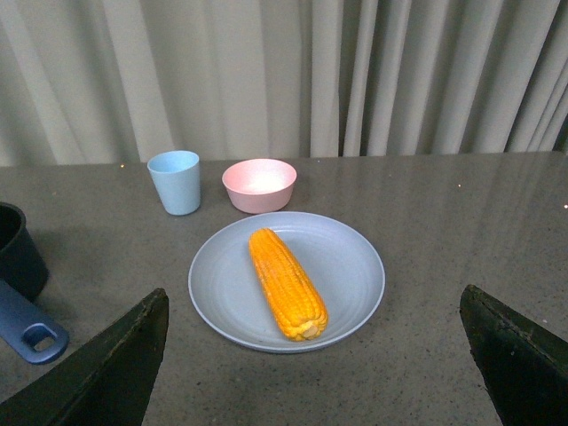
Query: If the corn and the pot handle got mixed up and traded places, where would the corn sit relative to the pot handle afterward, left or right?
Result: left
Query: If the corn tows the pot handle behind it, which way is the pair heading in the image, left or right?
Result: right
